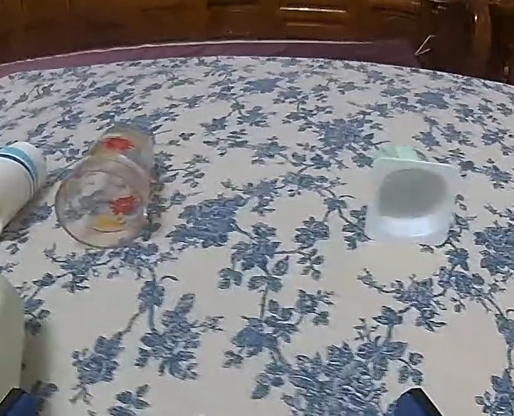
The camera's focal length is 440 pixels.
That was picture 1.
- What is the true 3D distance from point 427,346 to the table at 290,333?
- About 8.1 centimetres
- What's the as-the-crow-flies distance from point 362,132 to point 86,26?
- About 125.5 centimetres
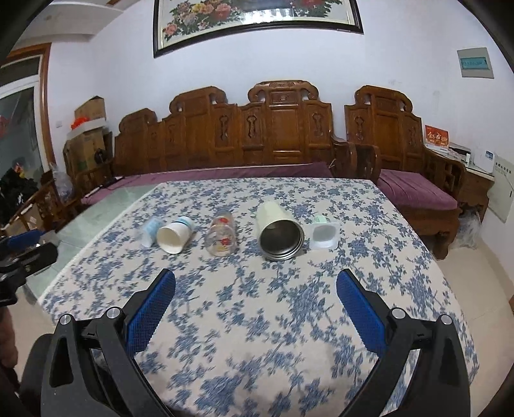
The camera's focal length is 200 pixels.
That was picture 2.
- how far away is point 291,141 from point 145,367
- About 144.4 centimetres
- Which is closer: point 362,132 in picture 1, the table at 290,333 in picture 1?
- The table at 290,333 in picture 1
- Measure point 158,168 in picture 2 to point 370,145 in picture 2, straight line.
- About 166.1 centimetres
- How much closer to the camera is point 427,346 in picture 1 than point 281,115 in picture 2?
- 107.5 centimetres
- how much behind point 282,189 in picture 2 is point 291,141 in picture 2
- About 64.5 centimetres
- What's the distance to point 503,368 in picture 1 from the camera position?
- About 21.4 centimetres
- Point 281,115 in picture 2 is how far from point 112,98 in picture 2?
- About 187.4 centimetres
